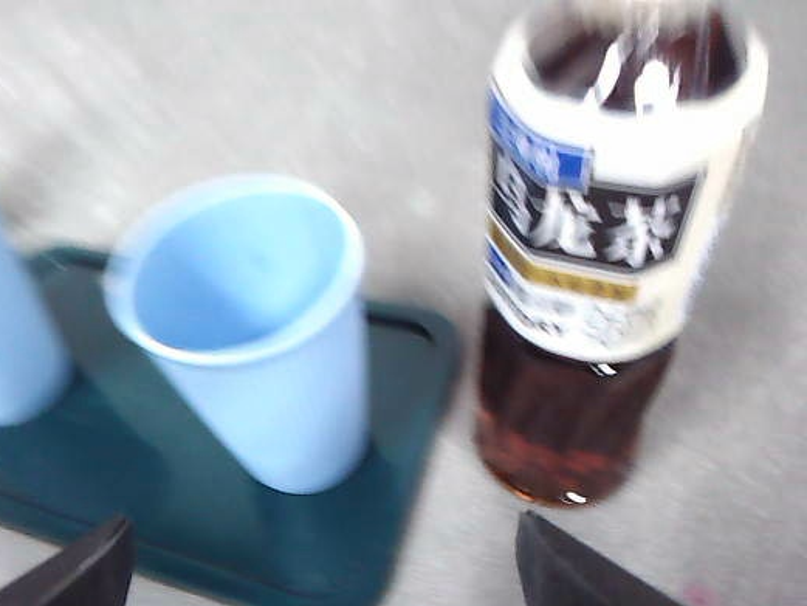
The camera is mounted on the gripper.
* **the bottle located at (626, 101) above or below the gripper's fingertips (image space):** Above.
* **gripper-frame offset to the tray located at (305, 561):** Left 0.8cm, down 10.1cm and forward 12.9cm.
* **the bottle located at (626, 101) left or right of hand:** Right.
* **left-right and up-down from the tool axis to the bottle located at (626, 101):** Right 6.2cm and up 7.1cm.
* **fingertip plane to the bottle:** 5.2cm.
